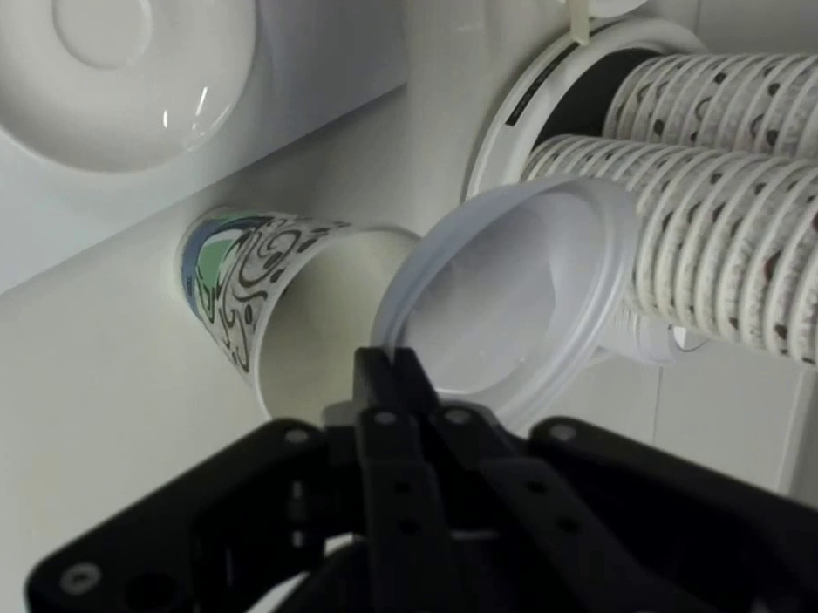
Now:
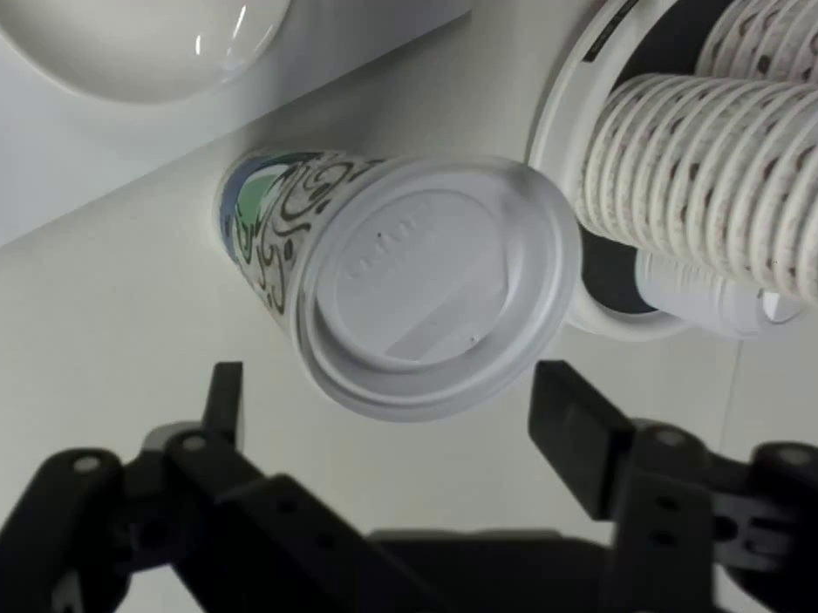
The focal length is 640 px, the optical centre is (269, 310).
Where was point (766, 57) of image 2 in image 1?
[661, 121]
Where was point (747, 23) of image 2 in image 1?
[643, 91]
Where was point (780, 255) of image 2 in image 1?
[680, 295]
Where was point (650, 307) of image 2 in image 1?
hidden
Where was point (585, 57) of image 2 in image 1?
[507, 122]
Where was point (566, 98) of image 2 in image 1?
[493, 157]
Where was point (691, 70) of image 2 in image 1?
[599, 130]
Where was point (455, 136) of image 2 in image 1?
[397, 192]
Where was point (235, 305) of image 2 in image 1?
[200, 354]
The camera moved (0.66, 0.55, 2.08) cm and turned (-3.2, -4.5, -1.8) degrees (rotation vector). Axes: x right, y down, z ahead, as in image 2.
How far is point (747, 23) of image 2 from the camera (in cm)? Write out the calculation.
In image 1: (643, 91)
Lens distortion: small
Corrected for the turn = (643, 91) rotated by (3.2, 4.5, 1.8) degrees = (731, 51)
Shift in y = 51 − 23 = 28 px
Pixels from centre = 51 − 310 = -259 px
Depth = (focal length × move down − pixels from centre × move ahead) ÷ shift = (640 × 0.55 − (-259) × 2.08) ÷ 28 = (352 − (-538.72)) ÷ 28 = 890.72 ÷ 28 = 31.8 cm
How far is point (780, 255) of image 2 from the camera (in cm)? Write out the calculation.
In image 1: (680, 295)
Lens distortion: small
Corrected for the turn = (680, 295) rotated by (3.2, 4.5, 1.8) degrees = (757, 272)
Shift in x = 757 − 780 = -23 px
Pixels from centre = 757 − 269 = 488 px
Depth = (focal length × move right − pixels from centre × move ahead) ÷ shift = (640 × 0.66 − 488 × 2.08) ÷ (-23) = (422.4 − 1015.04) ÷ (-23) = -592.64 ÷ (-23) = 25.8 cm
